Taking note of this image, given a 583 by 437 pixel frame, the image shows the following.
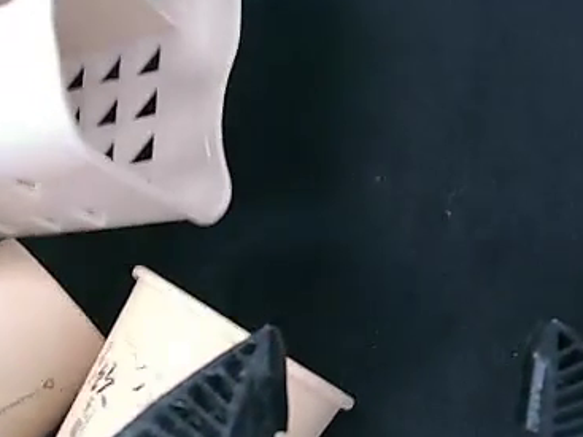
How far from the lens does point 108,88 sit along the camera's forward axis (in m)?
0.243

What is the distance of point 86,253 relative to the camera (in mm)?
263

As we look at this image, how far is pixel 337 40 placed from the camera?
275 mm

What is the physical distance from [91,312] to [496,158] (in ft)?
0.499

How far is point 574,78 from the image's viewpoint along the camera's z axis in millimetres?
257

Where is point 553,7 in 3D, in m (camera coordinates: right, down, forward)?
(0.097, -0.078, 0.267)

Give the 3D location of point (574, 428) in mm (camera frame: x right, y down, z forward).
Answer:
(42, 31, 103)

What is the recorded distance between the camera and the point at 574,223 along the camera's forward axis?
0.242 metres

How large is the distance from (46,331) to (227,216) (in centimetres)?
7.3

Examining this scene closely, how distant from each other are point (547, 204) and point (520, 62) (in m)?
0.055

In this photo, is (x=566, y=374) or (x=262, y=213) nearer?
(x=566, y=374)

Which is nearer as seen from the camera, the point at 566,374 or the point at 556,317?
the point at 566,374

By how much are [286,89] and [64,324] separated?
11.5 centimetres

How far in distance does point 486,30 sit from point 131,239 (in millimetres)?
151

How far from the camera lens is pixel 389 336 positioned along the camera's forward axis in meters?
0.240

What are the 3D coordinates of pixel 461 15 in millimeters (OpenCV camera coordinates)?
(64, -76, 271)

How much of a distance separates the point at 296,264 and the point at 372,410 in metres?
0.056

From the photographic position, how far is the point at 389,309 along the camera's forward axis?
242mm

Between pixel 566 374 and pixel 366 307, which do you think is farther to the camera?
pixel 366 307

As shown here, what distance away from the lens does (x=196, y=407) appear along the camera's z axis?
11.1 cm

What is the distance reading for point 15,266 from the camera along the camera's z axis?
22.2 cm
